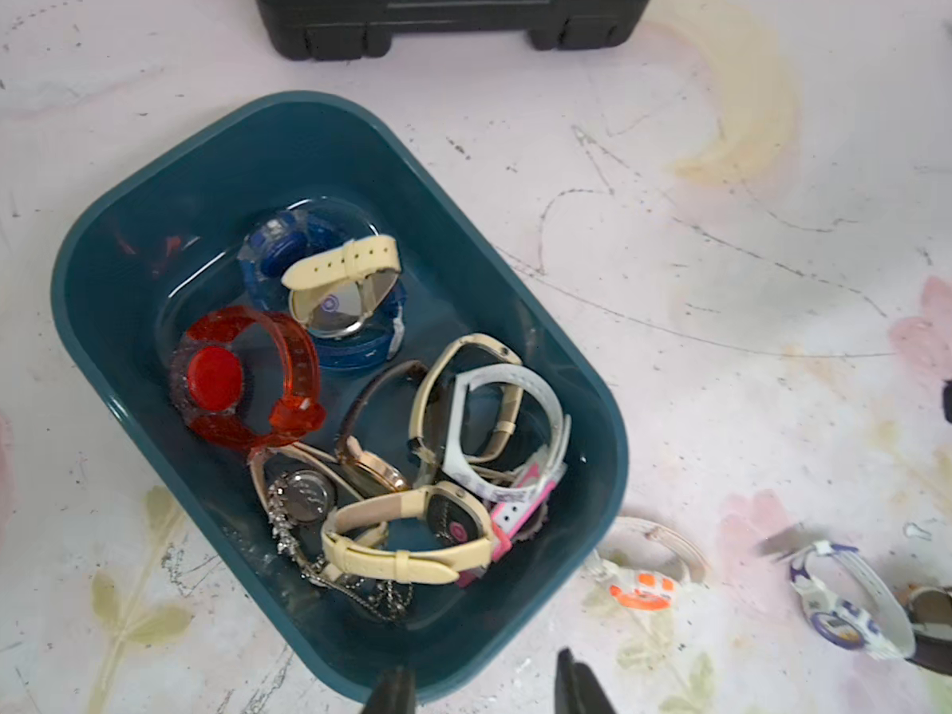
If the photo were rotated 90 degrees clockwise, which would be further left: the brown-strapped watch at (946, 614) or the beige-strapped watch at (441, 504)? the brown-strapped watch
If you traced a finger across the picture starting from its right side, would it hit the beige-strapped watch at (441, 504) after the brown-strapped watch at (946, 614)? yes
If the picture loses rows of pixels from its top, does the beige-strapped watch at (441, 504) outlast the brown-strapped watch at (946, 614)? no
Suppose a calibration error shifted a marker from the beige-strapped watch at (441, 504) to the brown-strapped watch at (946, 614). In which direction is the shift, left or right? right
